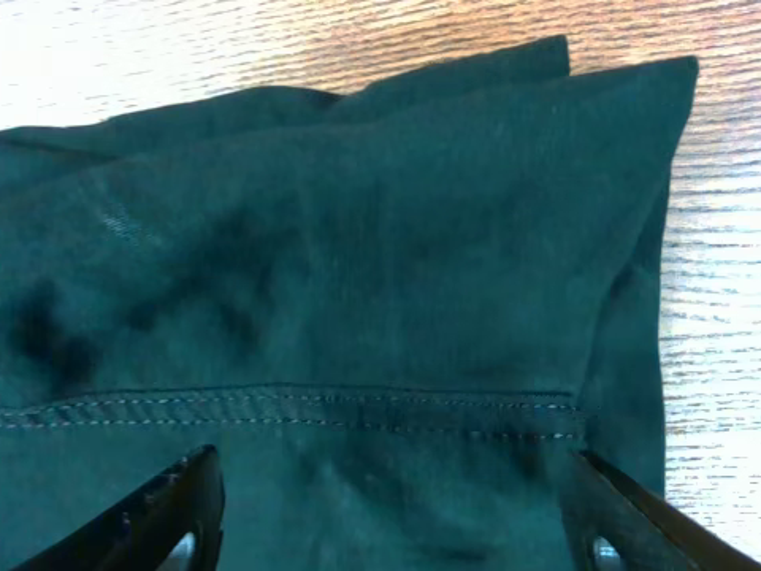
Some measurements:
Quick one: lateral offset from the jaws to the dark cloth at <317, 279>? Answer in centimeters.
2.1 centimeters left
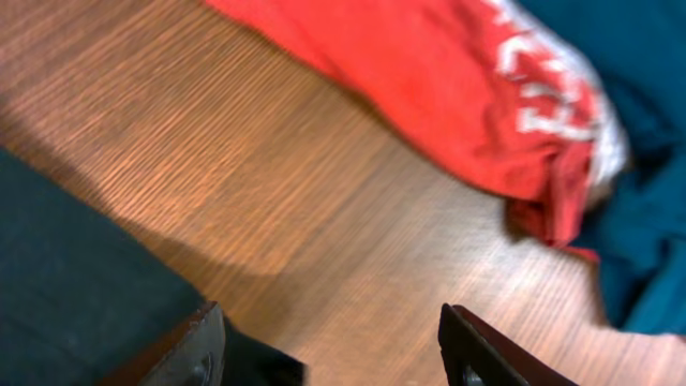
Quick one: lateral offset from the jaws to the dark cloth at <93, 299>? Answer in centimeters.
10.6 centimeters left
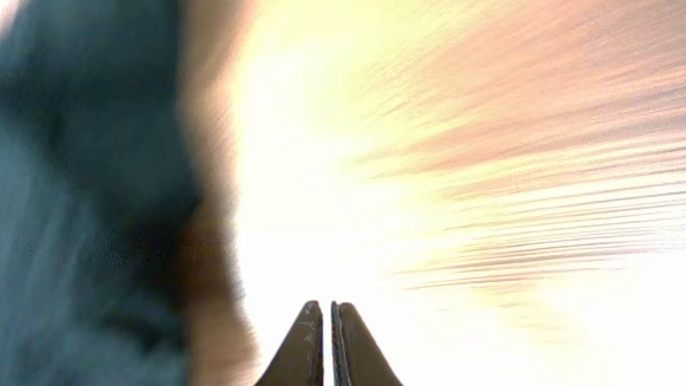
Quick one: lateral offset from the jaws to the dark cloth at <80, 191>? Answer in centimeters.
13.6 centimeters left
